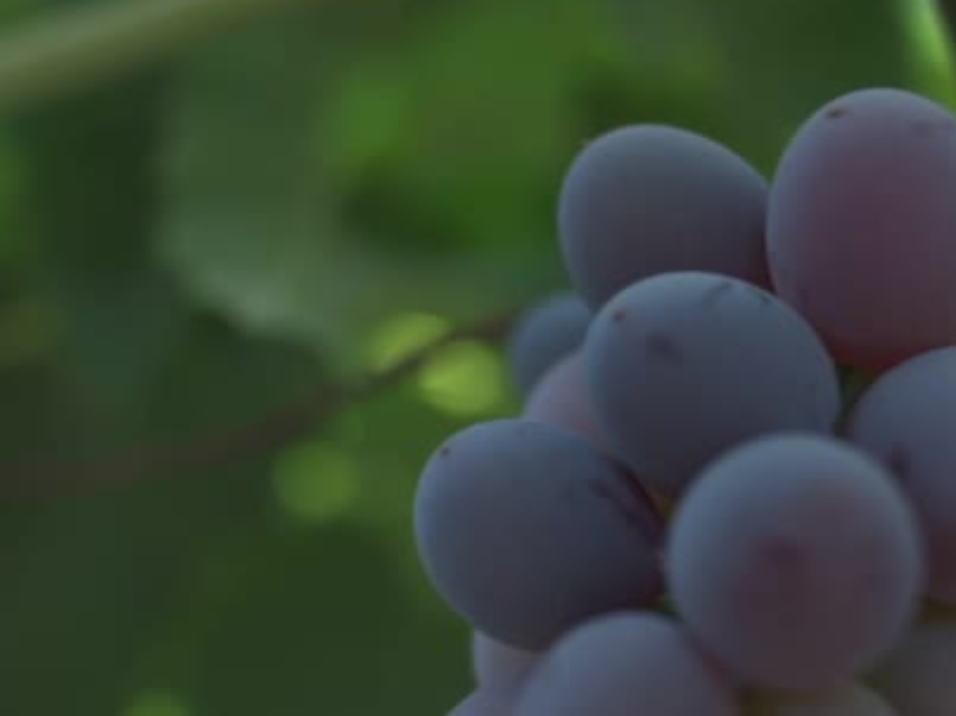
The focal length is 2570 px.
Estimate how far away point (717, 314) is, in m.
0.18
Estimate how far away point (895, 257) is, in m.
0.19
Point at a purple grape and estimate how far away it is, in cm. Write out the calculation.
Location: (888, 226)
Edge pixels: (871, 91), (904, 356)
Size in the image = sqrt((904 - 871)^2 + (356 - 91)^2) = 267 px
Actual size: about 2.0 cm
Depth = focal length * actual size / size in the image = 2570 * 2.0 / 267 = 19.3 cm
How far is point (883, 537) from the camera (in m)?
0.17
